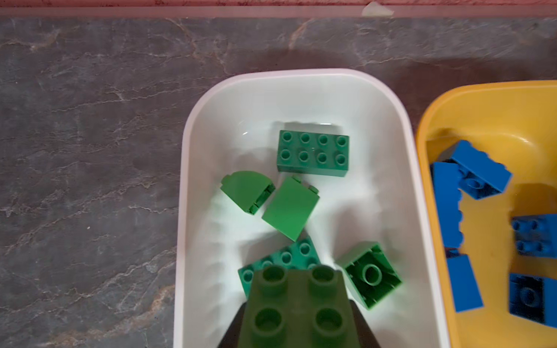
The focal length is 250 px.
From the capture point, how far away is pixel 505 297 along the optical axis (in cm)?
20.1

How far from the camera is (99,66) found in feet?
0.930

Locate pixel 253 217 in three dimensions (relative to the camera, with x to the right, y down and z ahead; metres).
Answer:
(-0.022, 0.036, 0.231)

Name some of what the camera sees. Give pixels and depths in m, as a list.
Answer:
- long eight-stud brick (312,152): 0.220 m
- smooth-faced brick (291,208): 0.199 m
- dark green four-stud brick (299,321): 0.070 m
- upturned brick (371,277): 0.181 m

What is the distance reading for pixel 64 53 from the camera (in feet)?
0.951

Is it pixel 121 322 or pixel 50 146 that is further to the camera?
pixel 50 146

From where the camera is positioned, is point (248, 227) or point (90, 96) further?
point (90, 96)

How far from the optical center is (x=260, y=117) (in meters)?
0.227

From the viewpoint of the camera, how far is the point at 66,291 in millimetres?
233

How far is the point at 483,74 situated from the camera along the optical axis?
0.249 meters

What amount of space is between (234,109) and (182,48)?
126mm

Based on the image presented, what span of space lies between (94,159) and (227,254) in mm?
160

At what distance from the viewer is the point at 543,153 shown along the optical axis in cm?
21.8

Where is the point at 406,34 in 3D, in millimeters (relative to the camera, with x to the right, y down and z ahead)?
(142, -144, 266)

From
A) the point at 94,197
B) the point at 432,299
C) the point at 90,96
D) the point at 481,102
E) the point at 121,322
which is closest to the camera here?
the point at 432,299

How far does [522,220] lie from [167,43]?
383 millimetres

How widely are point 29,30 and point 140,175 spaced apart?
0.213 metres

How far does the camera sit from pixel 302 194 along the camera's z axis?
200 mm
